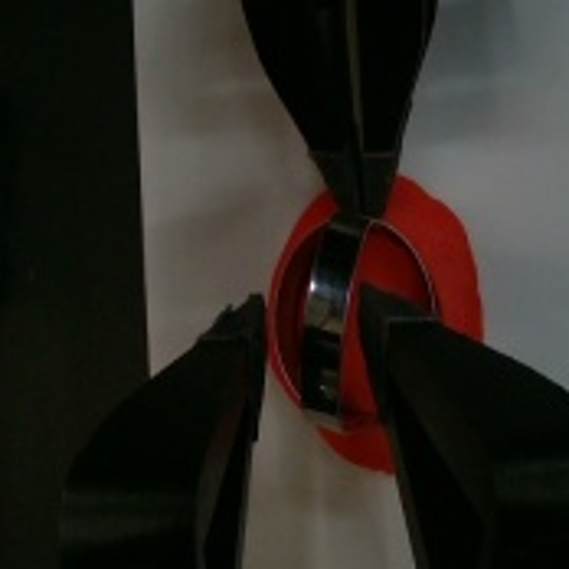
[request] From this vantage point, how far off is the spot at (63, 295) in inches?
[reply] Looks like 10.3 in.
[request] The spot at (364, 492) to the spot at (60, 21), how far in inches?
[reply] Somewhere around 9.4 in.
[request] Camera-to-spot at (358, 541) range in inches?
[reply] I'd say 8.3 in.
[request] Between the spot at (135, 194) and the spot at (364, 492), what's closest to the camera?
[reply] It's the spot at (364, 492).
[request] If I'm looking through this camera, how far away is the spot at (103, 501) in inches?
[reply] Close to 2.8 in.
